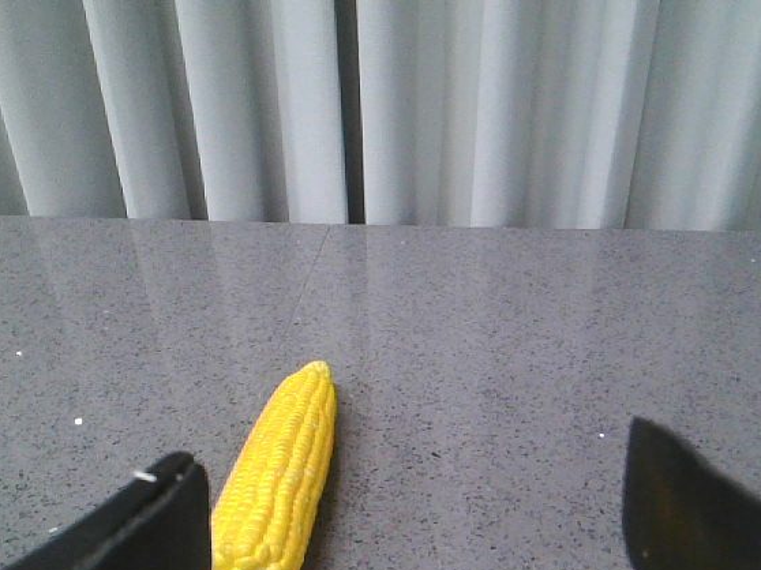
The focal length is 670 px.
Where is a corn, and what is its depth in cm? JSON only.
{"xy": [267, 503], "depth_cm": 31.0}
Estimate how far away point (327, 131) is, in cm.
68.8
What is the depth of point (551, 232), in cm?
70.7
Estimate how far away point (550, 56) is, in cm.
65.2
